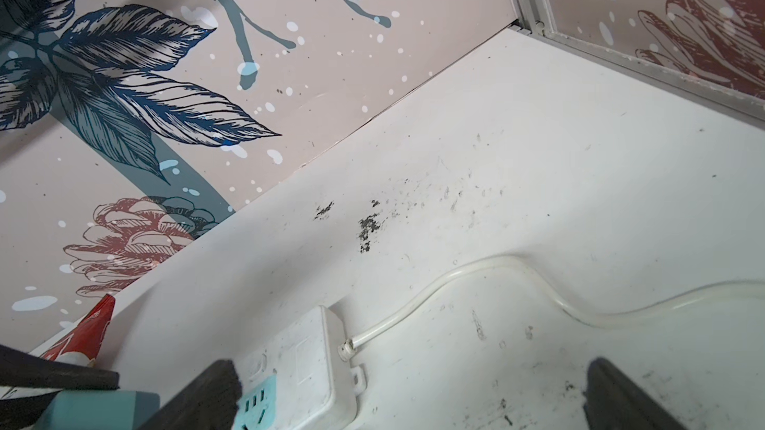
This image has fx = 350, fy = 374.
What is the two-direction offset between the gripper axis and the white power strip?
left: 6.9 cm / down: 13.4 cm
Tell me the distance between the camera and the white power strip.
23.1 cm
